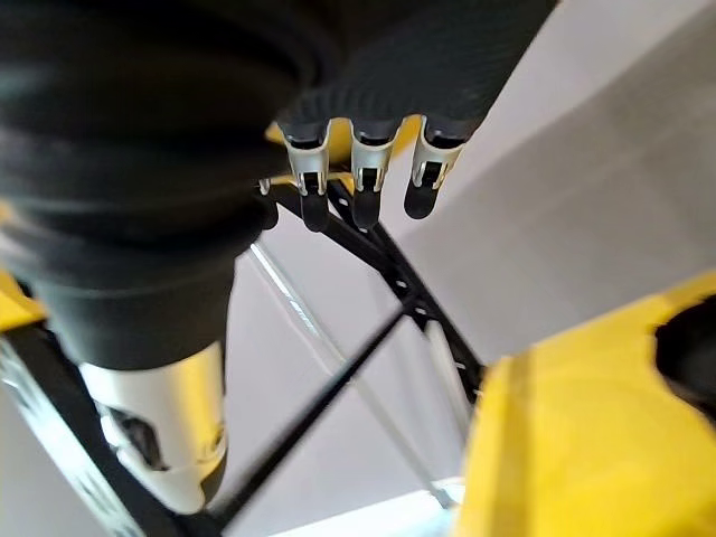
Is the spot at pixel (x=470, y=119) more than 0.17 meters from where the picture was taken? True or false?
false
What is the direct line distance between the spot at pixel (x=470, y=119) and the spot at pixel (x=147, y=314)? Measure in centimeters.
around 10.1 centimeters
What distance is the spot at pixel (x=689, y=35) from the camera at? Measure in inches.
around 21.9 inches
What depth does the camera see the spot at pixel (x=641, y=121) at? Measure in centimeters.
around 61.3 centimeters
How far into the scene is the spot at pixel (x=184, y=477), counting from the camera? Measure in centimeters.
around 10.9 centimeters
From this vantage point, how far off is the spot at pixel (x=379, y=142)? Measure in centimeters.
around 15.0 centimeters
